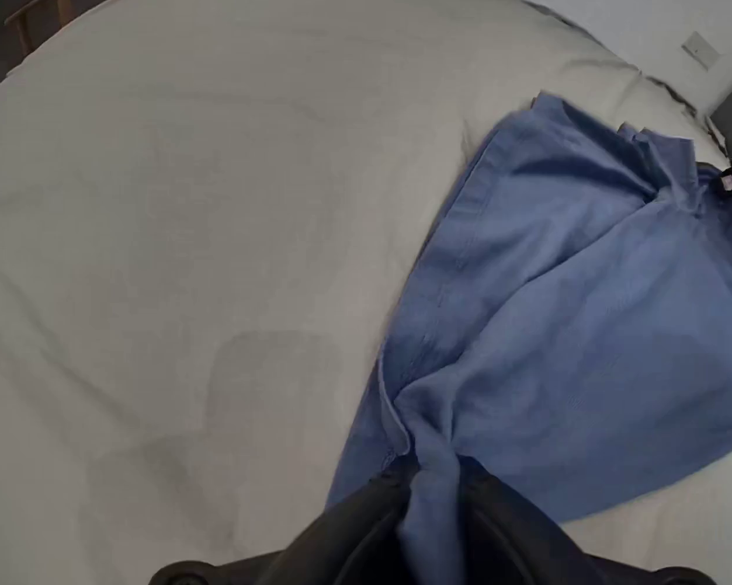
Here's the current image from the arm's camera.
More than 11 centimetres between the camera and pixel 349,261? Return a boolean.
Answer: true
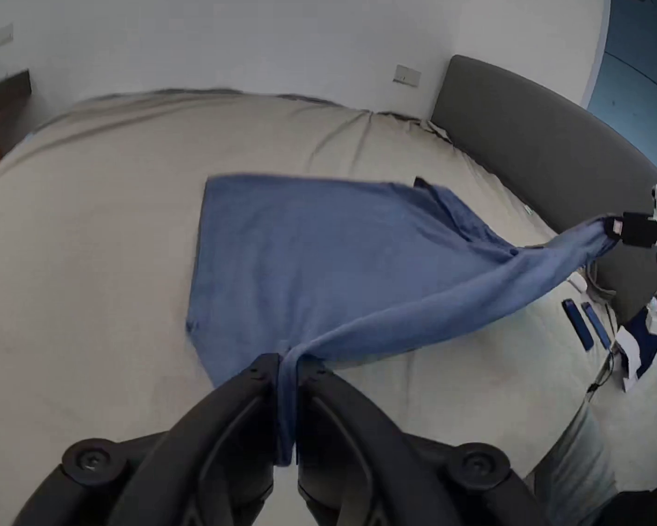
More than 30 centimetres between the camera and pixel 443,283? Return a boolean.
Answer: true
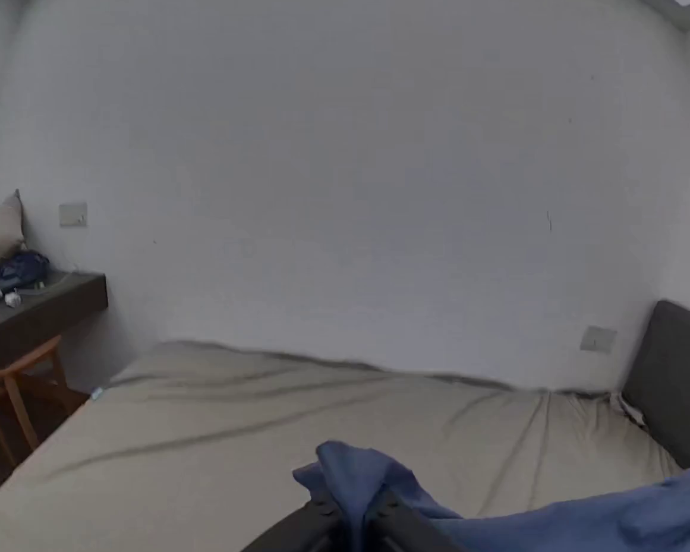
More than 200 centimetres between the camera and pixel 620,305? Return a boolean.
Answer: false
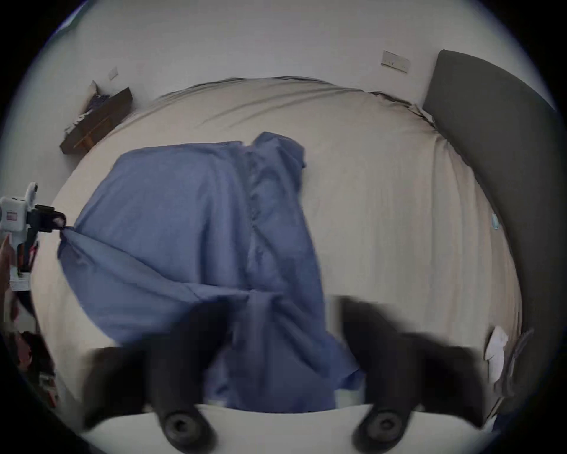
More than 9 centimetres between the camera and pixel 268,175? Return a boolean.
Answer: true
